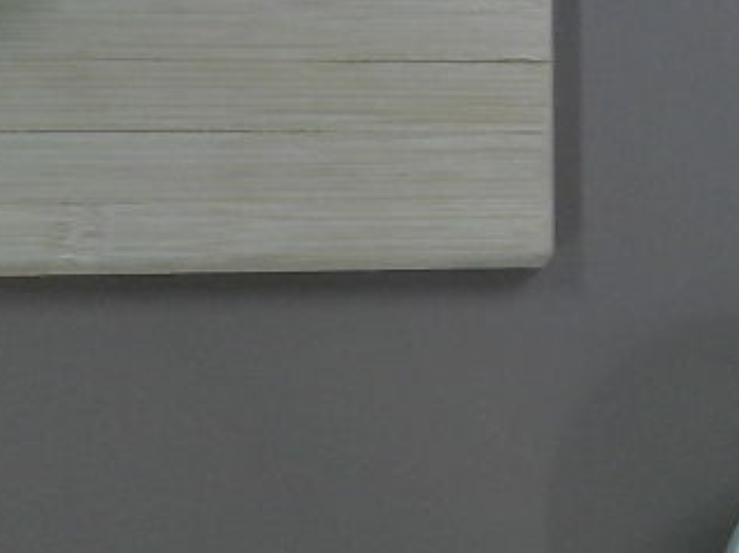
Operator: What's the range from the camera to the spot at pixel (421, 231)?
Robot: 33.5 cm
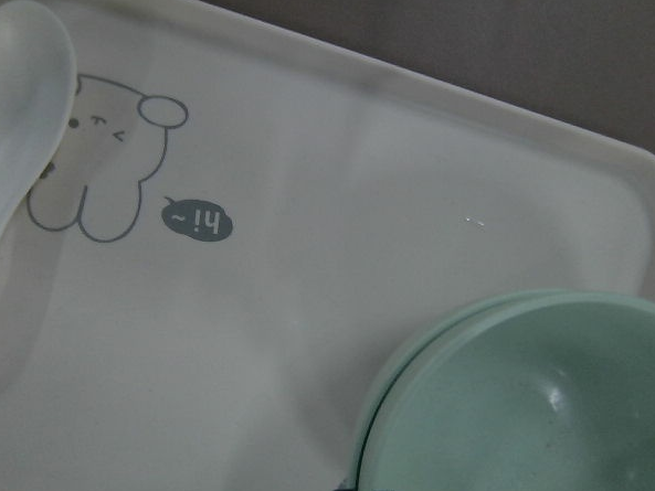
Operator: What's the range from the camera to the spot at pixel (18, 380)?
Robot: 20.3 cm
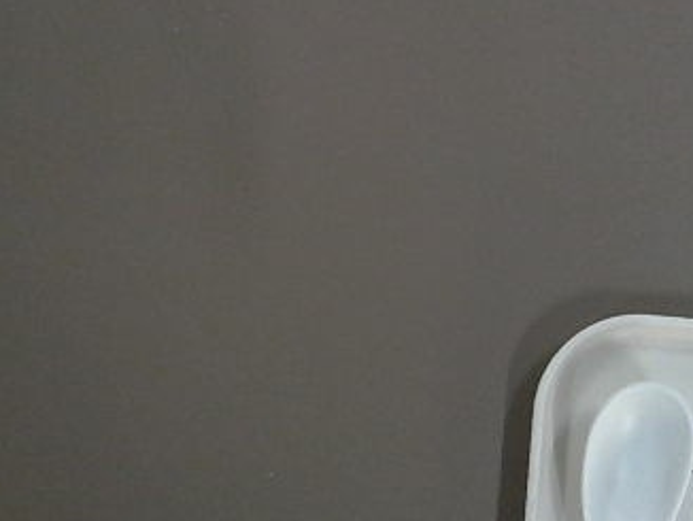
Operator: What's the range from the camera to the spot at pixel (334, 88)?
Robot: 33.3 cm
